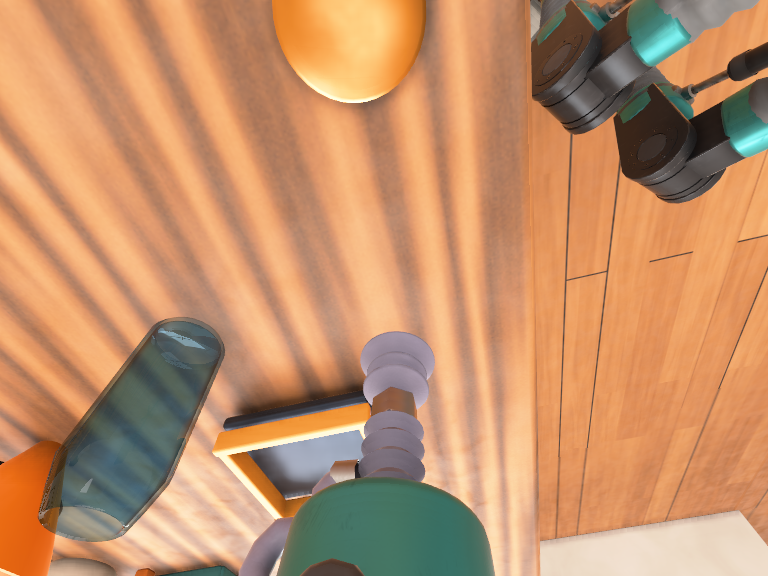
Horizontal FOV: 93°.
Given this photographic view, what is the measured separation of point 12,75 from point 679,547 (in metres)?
3.114

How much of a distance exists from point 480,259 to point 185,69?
0.618 ft

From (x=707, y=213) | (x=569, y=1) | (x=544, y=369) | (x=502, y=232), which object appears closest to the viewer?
(x=502, y=232)

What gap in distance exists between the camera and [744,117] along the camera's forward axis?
17.94 inches

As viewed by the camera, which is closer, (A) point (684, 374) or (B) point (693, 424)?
(A) point (684, 374)

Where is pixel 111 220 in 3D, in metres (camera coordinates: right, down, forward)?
(-0.157, -0.039, 0.210)

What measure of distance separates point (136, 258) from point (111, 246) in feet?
0.047

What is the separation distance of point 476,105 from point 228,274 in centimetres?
17.6

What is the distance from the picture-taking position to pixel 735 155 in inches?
19.14

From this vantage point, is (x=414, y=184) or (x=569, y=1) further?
(x=569, y=1)

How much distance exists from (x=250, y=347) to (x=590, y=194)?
1054 mm

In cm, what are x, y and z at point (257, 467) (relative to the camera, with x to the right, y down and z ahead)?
(-11.0, 15.5, 31.6)

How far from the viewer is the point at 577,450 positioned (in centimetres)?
173.2

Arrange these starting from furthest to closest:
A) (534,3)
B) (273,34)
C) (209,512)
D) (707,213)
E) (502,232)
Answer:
(707,213)
(534,3)
(209,512)
(502,232)
(273,34)

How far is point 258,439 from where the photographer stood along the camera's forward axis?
0.900ft

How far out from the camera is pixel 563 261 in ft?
3.730

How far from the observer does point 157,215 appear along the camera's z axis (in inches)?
8.25

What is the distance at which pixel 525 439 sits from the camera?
1.149 ft

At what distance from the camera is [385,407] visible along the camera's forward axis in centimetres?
9.7

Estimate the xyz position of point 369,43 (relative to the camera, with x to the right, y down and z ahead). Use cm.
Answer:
(-0.6, -10.9, 16.2)

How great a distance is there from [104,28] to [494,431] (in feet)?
1.253

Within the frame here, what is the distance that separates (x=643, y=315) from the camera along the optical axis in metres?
1.277
